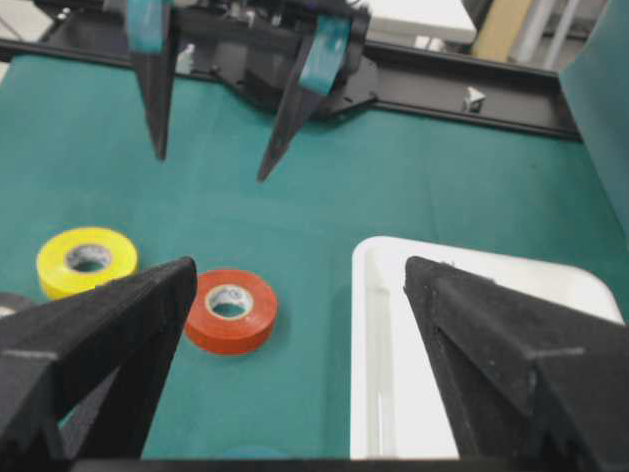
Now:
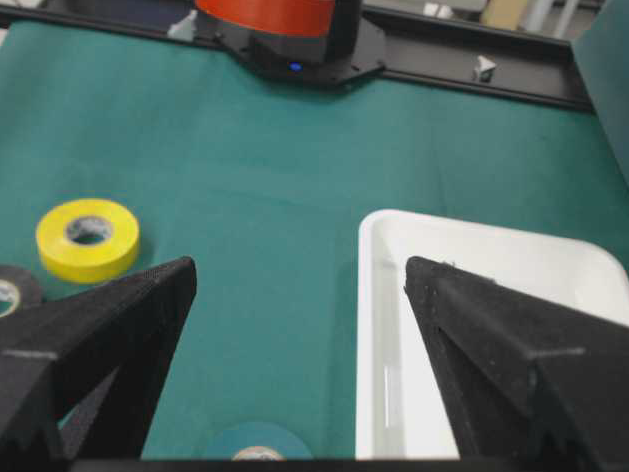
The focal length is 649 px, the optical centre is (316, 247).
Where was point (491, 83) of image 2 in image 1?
[481, 113]
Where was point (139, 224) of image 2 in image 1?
[138, 251]
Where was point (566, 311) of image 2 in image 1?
on the gripper
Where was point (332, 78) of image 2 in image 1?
[325, 109]
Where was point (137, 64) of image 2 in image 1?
[136, 96]
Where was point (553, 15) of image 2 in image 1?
[542, 46]
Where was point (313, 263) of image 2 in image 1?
[308, 289]
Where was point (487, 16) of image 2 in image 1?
[478, 48]
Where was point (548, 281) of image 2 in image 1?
hidden
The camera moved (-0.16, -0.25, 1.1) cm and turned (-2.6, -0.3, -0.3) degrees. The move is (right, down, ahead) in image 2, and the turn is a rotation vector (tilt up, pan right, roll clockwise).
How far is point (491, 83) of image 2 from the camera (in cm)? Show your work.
Match in image 1: (481, 113)
Lens distortion: small
With the camera's turn undone = (481, 113) rotated by (2.6, 0.3, 0.3) degrees = (487, 83)
Shift in x = 487 - 491 = -4 px, too small to triangulate
Depth by eye ≈ 77.5 cm
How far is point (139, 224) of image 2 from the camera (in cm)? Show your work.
Match in image 1: (138, 251)
Lens distortion: small
With the camera's turn undone = (138, 251) rotated by (2.6, 0.3, 0.3) degrees = (142, 221)
Shift in x = 142 - 139 = 3 px, too small to triangulate
Depth by eye ≈ 51.6 cm
